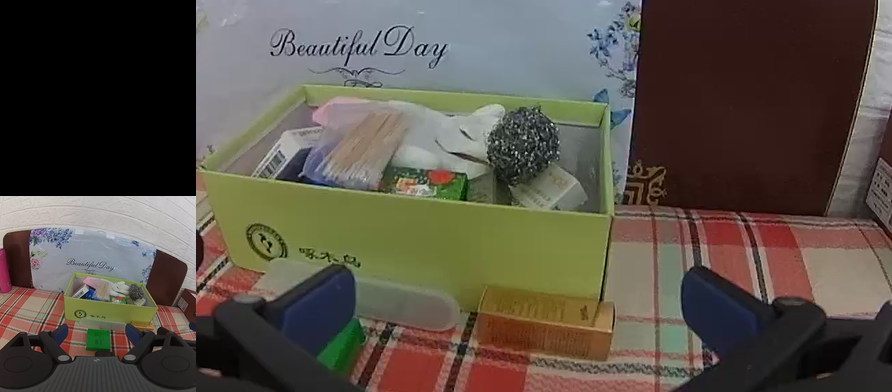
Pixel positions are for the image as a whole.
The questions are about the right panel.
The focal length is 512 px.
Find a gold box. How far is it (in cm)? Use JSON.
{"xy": [545, 321], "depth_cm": 28.4}
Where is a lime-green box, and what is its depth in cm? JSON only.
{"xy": [412, 228], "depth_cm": 29.6}
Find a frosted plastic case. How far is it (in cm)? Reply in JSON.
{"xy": [405, 300], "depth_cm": 30.8}
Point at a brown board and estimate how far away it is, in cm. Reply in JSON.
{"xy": [754, 70], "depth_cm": 38.7}
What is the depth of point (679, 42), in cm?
38.9
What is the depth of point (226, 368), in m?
0.075
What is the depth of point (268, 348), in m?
0.069
